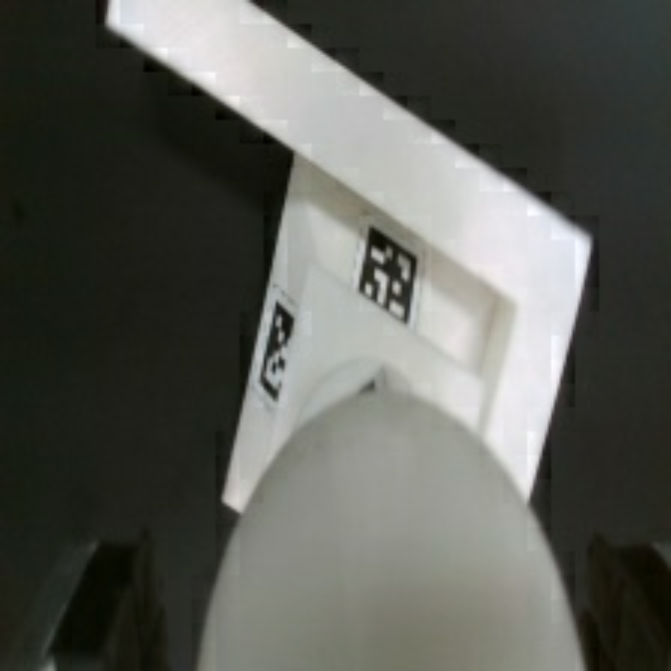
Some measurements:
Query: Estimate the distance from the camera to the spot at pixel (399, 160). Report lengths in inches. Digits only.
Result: 6.4
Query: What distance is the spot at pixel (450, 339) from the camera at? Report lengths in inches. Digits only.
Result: 7.3
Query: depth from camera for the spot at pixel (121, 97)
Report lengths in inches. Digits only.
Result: 7.5
